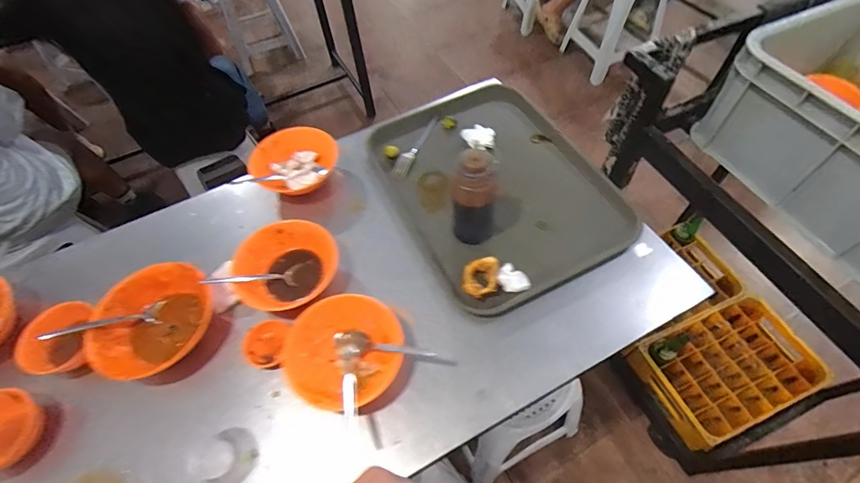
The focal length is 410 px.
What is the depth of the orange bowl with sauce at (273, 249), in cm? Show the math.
Edges: (231, 264), (339, 264)
Actual size ≈ 17.1 cm
Size in the image = 339 − 231 = 108 px
Distance from the camera = focal length × actual size / size in the image = 410 × 17.1 / 108 = 64.9 cm
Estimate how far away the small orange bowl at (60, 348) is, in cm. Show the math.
Edges: (12, 356), (84, 356)
Actual size ≈ 10.4 cm
Size in the image = 84 − 12 = 72 px
Distance from the camera = focal length × actual size / size in the image = 410 × 10.4 / 72 = 59.2 cm
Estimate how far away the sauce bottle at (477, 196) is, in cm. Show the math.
Edges: (478, 149), (468, 244)
Actual size ≈ 14.4 cm
Size in the image = √((478 − 468)² + (244 − 149)²) = 96 px
Distance from the camera = focal length × actual size / size in the image = 410 × 14.4 / 96 = 61.5 cm
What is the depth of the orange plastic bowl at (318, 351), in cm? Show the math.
Edges: (281, 355), (404, 355)
Actual size ≈ 17.1 cm
Size in the image = 404 − 281 = 123 px
Distance from the camera = focal length × actual size / size in the image = 410 × 17.1 / 123 = 57.0 cm
